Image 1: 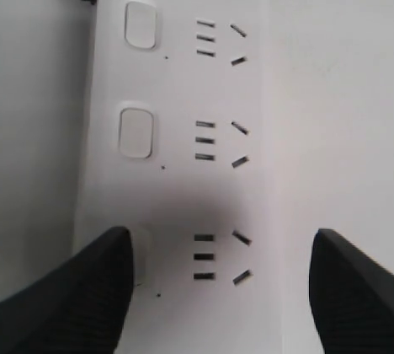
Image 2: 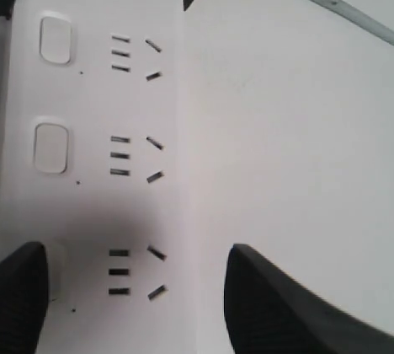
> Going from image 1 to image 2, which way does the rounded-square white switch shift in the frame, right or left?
left
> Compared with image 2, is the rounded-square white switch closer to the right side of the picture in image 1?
yes
